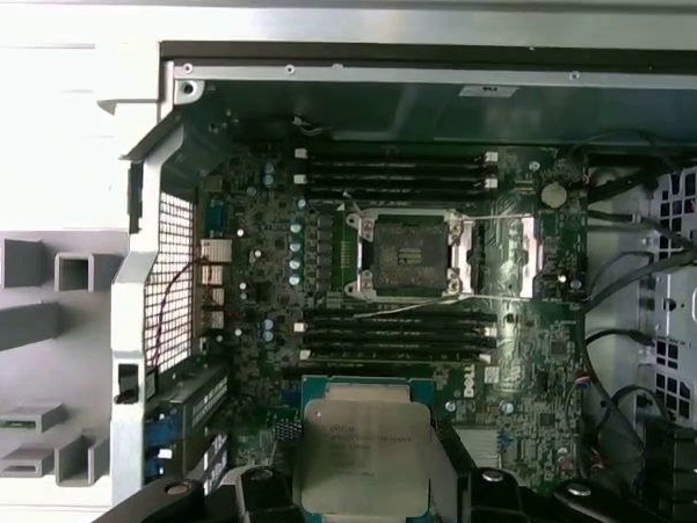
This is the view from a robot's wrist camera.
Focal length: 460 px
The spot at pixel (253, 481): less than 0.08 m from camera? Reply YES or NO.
NO
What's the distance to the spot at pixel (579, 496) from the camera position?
The spot at pixel (579, 496) has a depth from the camera of 0.104 m.
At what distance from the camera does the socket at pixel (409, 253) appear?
The z-distance from the camera to the socket at pixel (409, 253) is 0.370 m.
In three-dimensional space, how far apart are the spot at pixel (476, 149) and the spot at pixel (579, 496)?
A straight line from the spot at pixel (476, 149) to the spot at pixel (579, 496) would be 0.306 m long.
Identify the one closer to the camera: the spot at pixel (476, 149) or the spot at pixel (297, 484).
Looking at the spot at pixel (476, 149) and the spot at pixel (297, 484), what sits nearer the lens is the spot at pixel (297, 484).
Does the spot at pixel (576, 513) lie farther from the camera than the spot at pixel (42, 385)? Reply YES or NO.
NO
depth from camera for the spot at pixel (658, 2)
Relative to the camera, the spot at pixel (658, 2) sits at a depth of 0.392 m.
